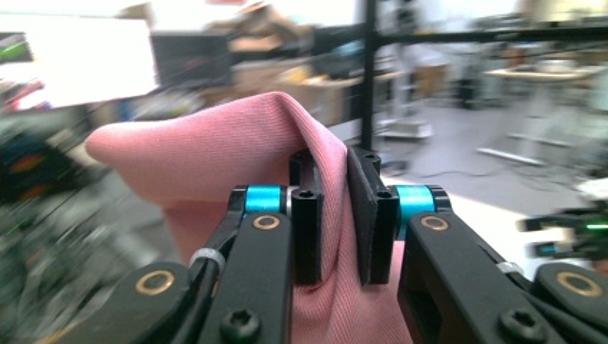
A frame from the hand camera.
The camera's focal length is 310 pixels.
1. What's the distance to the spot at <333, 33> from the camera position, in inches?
121.7in
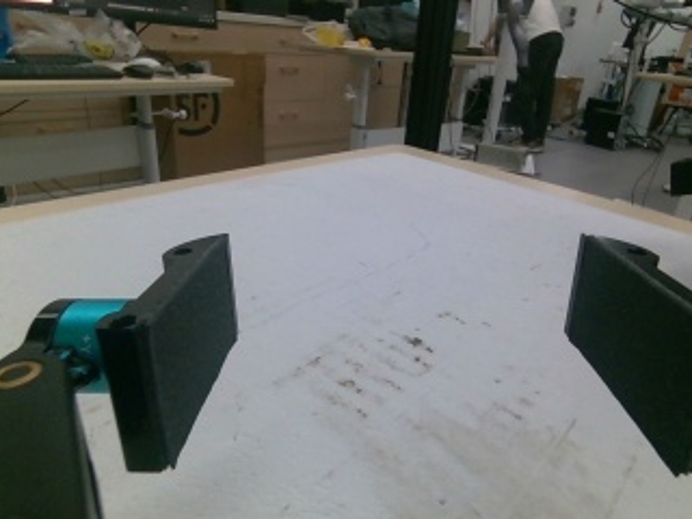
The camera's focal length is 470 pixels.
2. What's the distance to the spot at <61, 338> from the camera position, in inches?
3.2in
